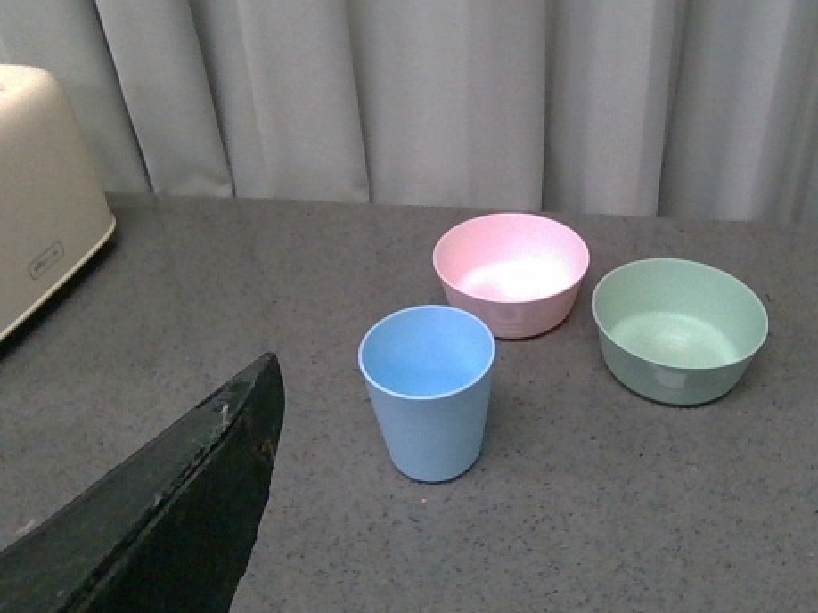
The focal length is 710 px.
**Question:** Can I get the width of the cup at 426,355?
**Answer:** Approximately 0.066m.

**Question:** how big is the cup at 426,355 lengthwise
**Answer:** I make the cup at 426,355 about 0.104m.

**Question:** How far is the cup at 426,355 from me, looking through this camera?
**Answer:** The cup at 426,355 sits about 0.448m away.

